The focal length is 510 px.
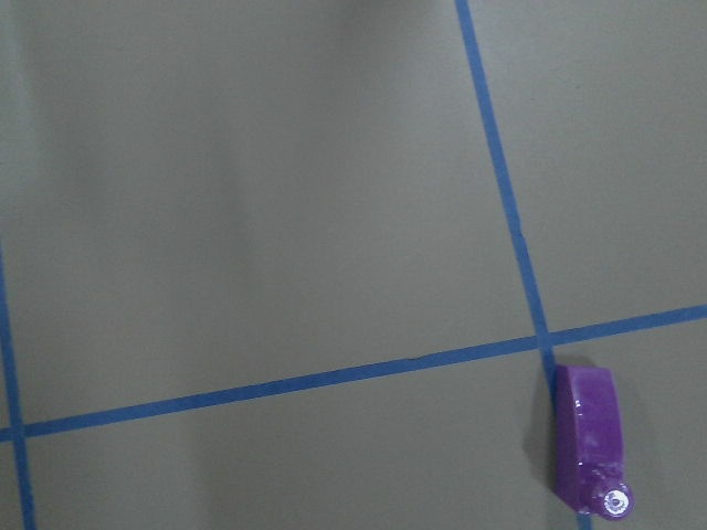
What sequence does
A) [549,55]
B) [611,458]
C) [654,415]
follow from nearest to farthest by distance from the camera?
1. [611,458]
2. [654,415]
3. [549,55]

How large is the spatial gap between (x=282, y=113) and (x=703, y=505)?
427 mm

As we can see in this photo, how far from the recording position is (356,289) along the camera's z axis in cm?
38.9

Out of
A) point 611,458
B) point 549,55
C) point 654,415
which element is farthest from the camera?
point 549,55

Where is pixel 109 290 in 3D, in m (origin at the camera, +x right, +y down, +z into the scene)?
(-0.187, 0.018, 0.393)

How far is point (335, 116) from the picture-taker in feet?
1.33

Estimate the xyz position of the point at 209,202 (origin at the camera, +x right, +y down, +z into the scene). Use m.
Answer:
(-0.112, -0.051, 0.399)

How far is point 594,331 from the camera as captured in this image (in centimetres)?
38.2

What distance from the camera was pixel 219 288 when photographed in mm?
392

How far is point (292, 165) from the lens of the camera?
0.40m

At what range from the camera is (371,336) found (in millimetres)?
386

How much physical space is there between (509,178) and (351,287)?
148 millimetres

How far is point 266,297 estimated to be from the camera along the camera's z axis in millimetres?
390

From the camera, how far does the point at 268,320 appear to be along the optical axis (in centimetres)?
38.9

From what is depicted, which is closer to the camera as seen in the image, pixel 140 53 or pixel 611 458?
pixel 611 458

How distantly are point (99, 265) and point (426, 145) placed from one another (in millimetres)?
269

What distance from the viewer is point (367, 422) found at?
37.9cm

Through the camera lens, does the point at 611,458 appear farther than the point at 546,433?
No

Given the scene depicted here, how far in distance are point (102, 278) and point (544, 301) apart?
336 mm

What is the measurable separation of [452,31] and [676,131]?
0.19 m

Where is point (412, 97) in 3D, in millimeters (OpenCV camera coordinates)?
(46, -134, 404)

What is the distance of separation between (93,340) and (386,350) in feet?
0.73

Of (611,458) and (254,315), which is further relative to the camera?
(254,315)
